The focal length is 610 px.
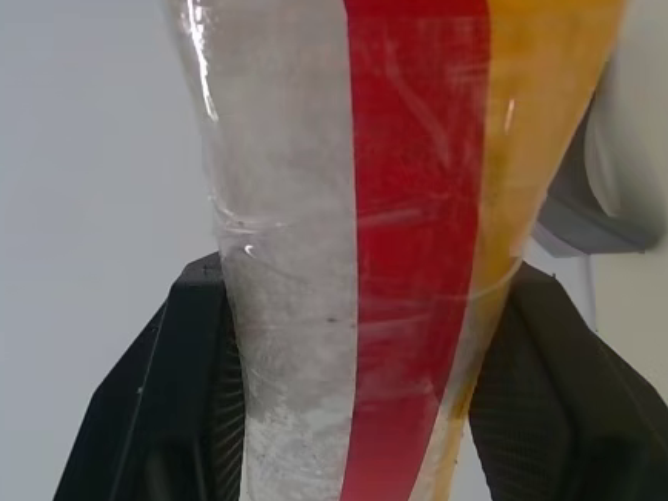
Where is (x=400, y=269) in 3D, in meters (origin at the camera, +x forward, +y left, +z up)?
(0.067, -0.007, -0.002)

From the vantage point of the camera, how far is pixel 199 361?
65mm

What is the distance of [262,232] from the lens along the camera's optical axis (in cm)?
6.7

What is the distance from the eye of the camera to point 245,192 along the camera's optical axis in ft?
0.21

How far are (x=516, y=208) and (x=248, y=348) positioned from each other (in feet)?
0.12

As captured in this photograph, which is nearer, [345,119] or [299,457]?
[345,119]

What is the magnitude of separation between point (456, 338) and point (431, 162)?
2.4 centimetres

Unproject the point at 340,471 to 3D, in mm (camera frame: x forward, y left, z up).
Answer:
(91, -1, -32)

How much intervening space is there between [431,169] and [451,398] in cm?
3.4

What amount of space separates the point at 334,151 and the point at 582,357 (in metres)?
0.03

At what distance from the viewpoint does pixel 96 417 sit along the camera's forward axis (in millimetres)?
63

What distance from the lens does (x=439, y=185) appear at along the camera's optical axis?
0.206ft

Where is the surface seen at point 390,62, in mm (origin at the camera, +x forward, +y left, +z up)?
(57, -5, 18)

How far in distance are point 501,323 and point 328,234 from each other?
2.5cm

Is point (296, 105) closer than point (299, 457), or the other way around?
point (296, 105)

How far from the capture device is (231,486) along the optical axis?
0.07 m

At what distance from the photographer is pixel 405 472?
0.299 feet

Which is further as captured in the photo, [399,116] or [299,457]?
[299,457]

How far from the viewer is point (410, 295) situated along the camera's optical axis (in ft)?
0.23

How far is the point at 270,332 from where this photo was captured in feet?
0.24

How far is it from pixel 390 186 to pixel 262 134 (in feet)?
0.05
